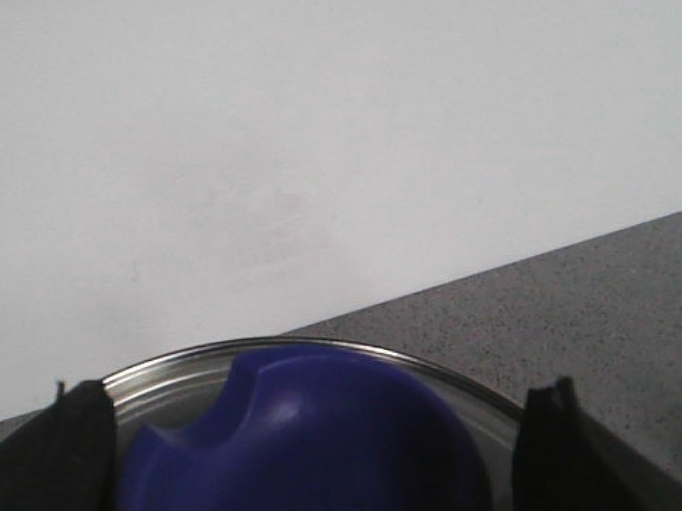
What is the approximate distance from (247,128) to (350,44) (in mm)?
74

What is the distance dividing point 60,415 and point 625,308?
462 mm

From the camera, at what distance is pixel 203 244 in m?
0.40

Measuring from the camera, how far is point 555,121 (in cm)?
48.4

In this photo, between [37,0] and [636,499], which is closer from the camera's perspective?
[636,499]

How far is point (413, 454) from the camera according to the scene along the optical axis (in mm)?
124

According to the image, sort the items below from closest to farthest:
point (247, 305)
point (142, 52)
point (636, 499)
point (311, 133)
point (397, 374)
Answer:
point (636, 499)
point (397, 374)
point (142, 52)
point (311, 133)
point (247, 305)

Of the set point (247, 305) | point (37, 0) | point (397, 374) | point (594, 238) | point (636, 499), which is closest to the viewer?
point (636, 499)

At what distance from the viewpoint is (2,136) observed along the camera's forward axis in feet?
1.04

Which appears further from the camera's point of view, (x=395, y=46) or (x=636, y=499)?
(x=395, y=46)

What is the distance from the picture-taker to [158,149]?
35.5 cm

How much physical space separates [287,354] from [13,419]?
1.043 feet

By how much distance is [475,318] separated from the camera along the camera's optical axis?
0.48 meters

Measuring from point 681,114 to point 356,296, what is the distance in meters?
0.29

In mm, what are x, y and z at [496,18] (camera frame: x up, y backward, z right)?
(144, -420, 94)

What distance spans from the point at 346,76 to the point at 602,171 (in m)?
0.25

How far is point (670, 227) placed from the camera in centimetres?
58.6

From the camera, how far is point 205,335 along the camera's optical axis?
0.43 metres

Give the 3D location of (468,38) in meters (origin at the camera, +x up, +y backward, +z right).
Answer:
(0.131, -0.417, 0.077)

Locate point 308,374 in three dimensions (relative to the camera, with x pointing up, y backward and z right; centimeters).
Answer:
(-2.3, -13.2, -0.6)

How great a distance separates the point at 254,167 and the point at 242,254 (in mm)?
56

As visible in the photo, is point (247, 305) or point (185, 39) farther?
point (247, 305)

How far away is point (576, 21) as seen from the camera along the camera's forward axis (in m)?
0.45
